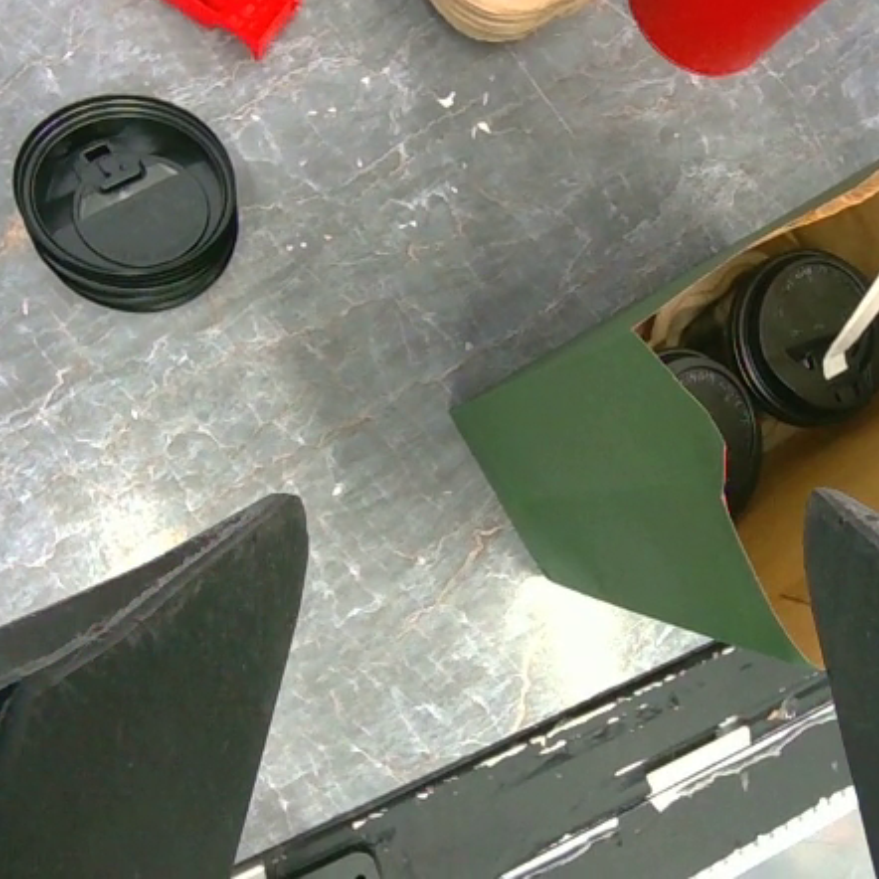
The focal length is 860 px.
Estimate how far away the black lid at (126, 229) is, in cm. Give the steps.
Actual size ≈ 10.0 cm
Edge pixels: (126, 96), (126, 309)
Apparent size = 309 - 96 = 213 px
Distance = focal length × actual size / apparent size = 860 × 10.0 / 213 = 40.4 cm
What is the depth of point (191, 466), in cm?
43.5
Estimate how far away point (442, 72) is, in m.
0.491
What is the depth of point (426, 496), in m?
0.471
